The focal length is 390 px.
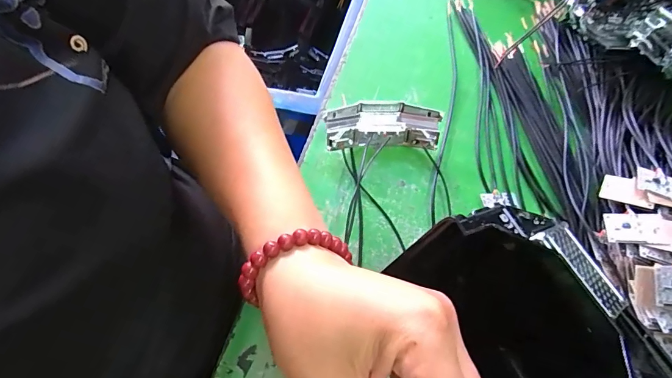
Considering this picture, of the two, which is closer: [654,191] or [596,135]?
[654,191]

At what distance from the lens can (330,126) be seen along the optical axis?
1.074 ft

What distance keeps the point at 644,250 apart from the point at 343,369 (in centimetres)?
22.9

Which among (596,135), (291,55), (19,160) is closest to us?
(19,160)

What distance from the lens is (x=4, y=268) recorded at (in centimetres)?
13.2

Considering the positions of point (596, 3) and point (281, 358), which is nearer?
point (281, 358)

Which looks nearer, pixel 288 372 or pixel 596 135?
pixel 288 372

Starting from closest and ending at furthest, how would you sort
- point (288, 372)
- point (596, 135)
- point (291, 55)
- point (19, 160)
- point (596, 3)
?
point (19, 160) → point (288, 372) → point (596, 135) → point (596, 3) → point (291, 55)

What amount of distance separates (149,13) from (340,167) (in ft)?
0.59

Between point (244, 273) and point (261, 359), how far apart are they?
10.2 centimetres

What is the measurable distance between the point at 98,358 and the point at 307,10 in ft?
2.95

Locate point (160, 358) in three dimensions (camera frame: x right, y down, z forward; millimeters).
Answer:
(-127, 123, 280)

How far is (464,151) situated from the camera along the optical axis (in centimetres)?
34.0

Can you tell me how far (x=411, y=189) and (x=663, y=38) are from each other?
27.1 cm

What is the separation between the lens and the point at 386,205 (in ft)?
1.03

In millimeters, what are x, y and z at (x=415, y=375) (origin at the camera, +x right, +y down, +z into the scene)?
(28, 66, 137)

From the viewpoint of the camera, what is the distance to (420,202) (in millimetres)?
317

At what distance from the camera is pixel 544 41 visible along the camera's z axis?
16.04 inches

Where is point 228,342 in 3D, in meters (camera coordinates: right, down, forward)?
(-0.073, 0.105, 0.264)

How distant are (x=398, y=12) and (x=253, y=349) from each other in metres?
0.37

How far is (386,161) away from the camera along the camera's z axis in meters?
0.33

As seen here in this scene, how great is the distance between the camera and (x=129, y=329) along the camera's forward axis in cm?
27.8

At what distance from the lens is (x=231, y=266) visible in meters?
0.30
